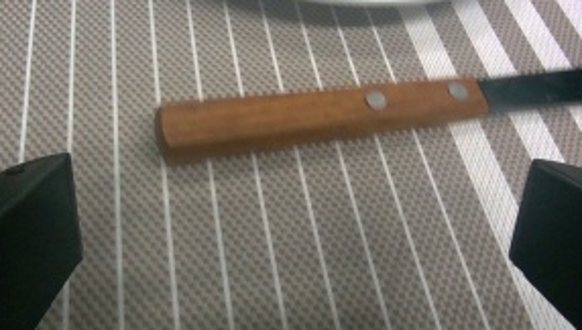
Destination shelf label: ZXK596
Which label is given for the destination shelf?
The destination shelf label is ZXK596.
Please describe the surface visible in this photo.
It is a woven-looking, grey-brown surface with white stripes of varying widths.
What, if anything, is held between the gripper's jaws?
The gripper is not holding anything, as its two jaws are apart.
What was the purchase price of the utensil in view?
The photo cannot show that.
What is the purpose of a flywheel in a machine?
A flywheel stores rotational energy and helps to keep the machine's speed steady.
How far back from the lens is the spot at (316, 113) (m)?
0.125 metres
